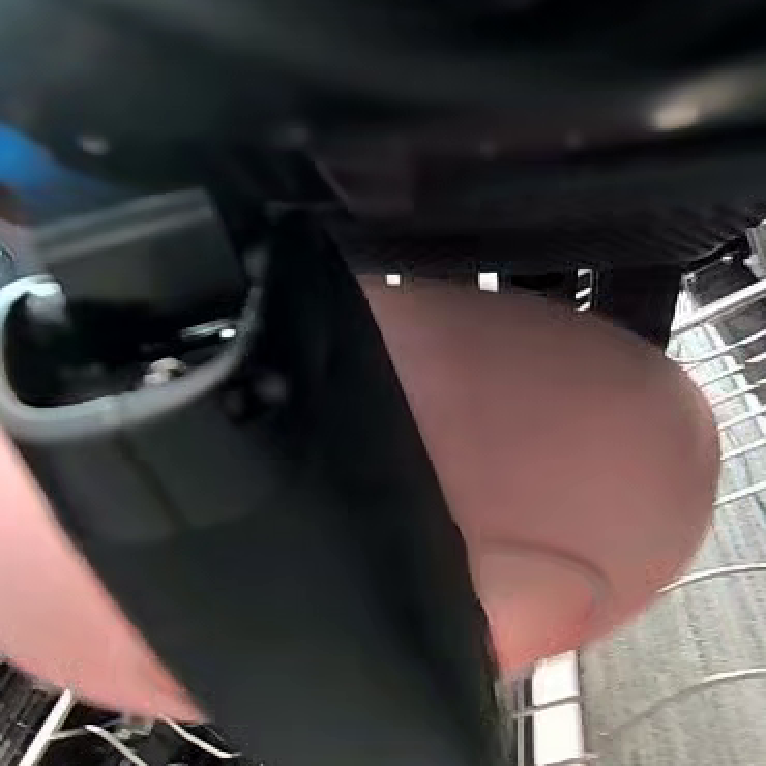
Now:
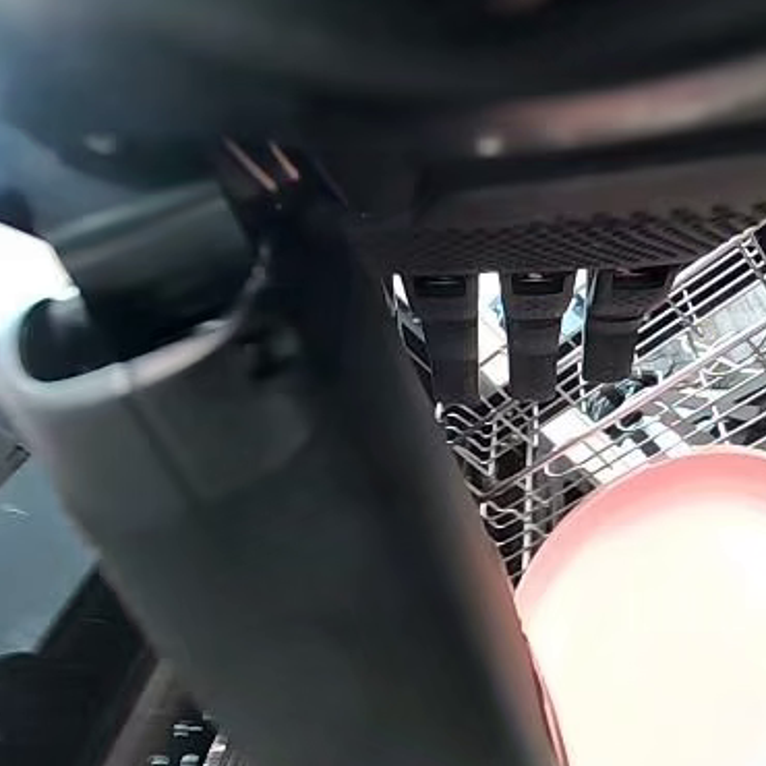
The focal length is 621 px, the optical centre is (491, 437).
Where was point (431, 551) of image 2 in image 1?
on the gripper
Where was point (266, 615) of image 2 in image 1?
on the gripper
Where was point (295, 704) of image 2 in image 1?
on the gripper
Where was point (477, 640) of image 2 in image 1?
on the gripper
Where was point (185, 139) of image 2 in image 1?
on the gripper
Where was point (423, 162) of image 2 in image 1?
on the gripper
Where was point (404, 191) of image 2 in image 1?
on the gripper
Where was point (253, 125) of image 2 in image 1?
on the gripper
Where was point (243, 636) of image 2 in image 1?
on the gripper
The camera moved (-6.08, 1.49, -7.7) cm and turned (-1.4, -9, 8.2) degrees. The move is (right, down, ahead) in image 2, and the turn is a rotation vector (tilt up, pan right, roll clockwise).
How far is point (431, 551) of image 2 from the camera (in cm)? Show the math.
In image 1: it moves with the camera, so can't triangulate
Estimated depth ≈ 6.0 cm
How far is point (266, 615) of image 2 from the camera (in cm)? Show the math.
In image 1: it moves with the camera, so can't triangulate
Estimated depth ≈ 5.5 cm
